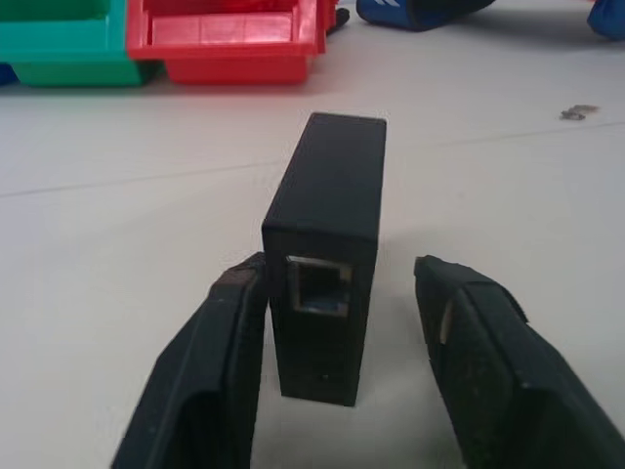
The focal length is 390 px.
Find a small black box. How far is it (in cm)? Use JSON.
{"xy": [327, 249], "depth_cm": 7.5}
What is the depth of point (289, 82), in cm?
26.6
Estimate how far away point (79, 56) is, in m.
0.25
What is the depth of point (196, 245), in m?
0.14
